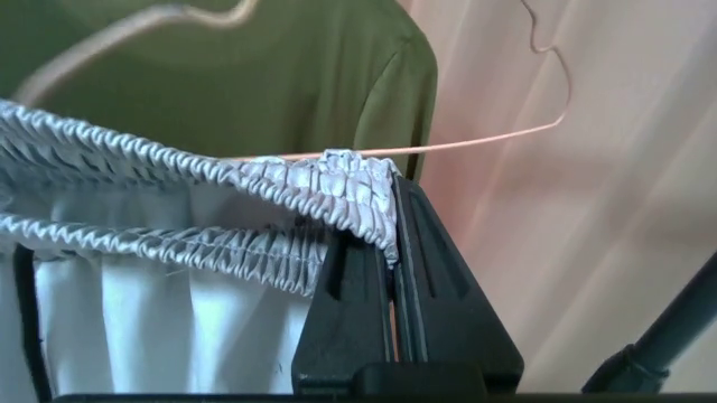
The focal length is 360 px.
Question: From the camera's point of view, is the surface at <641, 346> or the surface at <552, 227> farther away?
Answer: the surface at <552, 227>

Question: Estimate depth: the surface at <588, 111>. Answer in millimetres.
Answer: ~389 millimeters

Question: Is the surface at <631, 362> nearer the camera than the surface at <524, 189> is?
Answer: yes

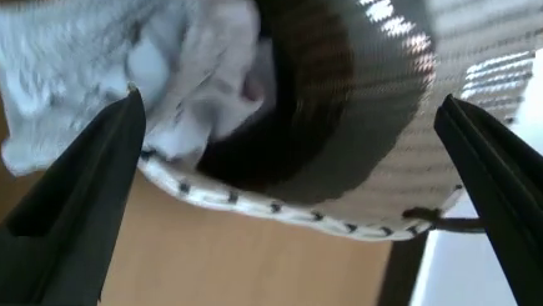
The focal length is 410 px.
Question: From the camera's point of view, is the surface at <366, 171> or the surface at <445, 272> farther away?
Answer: the surface at <445, 272>

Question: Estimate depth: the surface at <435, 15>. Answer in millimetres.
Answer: ~586 millimeters

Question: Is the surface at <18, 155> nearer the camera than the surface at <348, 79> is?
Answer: yes

